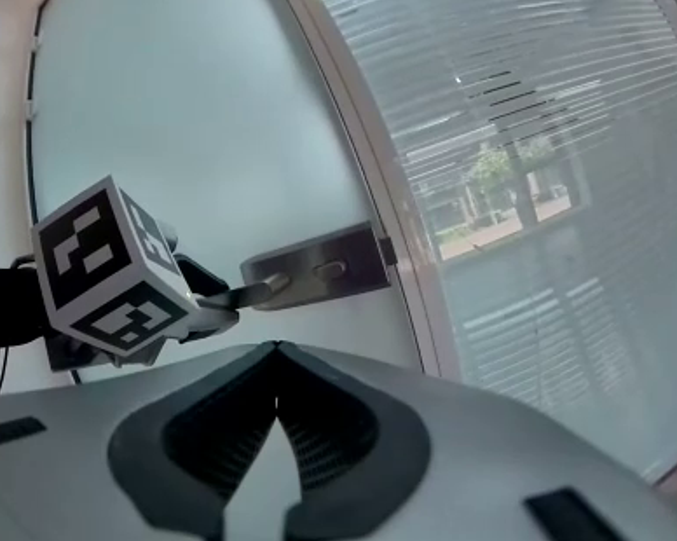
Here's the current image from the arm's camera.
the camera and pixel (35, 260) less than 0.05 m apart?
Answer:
No
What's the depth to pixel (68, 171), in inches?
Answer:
16.1 in
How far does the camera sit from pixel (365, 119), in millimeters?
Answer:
348 mm
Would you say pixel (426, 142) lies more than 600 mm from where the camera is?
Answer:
No
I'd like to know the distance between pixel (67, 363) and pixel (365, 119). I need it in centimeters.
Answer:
45.0 cm
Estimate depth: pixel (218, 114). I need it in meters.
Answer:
0.372 m
